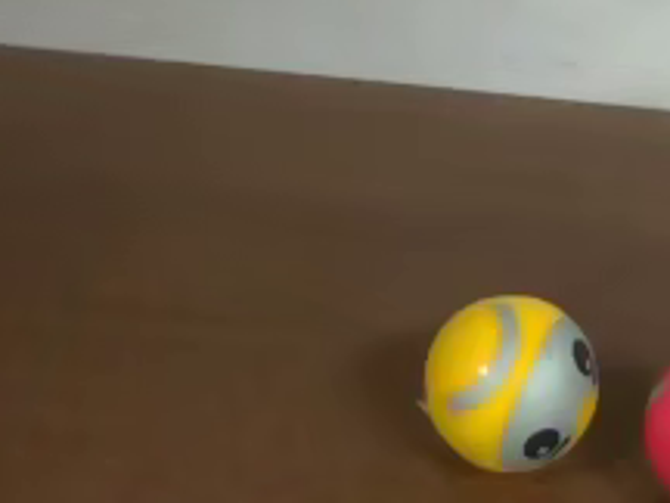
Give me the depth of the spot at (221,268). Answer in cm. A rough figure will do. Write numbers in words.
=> forty-seven centimetres
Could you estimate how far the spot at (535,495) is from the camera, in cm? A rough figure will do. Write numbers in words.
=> thirty-three centimetres
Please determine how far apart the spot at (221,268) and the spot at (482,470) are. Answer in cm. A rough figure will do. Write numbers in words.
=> seventeen centimetres
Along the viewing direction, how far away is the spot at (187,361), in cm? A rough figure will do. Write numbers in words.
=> forty-one centimetres
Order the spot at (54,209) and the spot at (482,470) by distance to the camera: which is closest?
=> the spot at (482,470)
